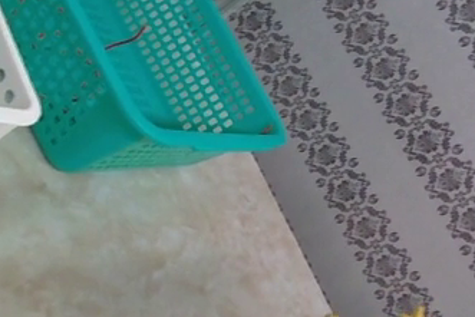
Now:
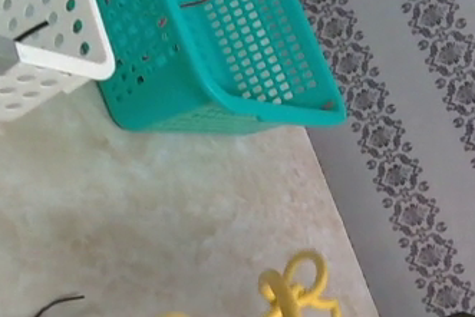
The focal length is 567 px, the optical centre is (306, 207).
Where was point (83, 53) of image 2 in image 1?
[8, 101]
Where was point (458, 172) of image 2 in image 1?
[404, 182]
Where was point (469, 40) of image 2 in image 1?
[402, 54]
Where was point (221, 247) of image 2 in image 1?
[172, 278]
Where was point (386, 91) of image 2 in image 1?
[328, 109]
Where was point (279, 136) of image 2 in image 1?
[225, 164]
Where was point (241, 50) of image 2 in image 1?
[178, 83]
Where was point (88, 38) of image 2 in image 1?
[11, 85]
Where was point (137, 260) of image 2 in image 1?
[83, 300]
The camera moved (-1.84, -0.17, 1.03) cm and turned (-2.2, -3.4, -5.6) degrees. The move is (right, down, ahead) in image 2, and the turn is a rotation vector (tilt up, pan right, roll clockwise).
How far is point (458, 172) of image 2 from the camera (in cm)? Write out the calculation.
In image 1: (404, 182)
Lens distortion: small
With the camera's turn undone = (404, 182) rotated by (2.2, 3.4, 5.6) degrees = (442, 171)
Shift in x = 442 - 458 = -16 px
Pixels from centre = 442 - 306 = 136 px
Depth = (focal length * move right - pixels from centre * move ahead) / shift = (567 * (-1.84) - 136 * 1.03) / (-16) = (-1043.28 - 140.08) / (-16) = -1183.36 / (-16) = 74.0 cm
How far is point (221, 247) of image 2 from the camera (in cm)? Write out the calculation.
In image 1: (172, 278)
Lens distortion: small
With the camera's turn undone = (172, 278) rotated by (2.2, 3.4, 5.6) degrees = (202, 244)
Shift in x = 202 - 221 = -19 px
Pixels from centre = 202 - 306 = -104 px
Depth = (focal length * move right - pixels from centre * move ahead) / shift = (567 * (-1.84) - (-104) * 1.03) / (-19) = (-1043.28 - (-107.12)) / (-19) = -936.16 / (-19) = 49.3 cm
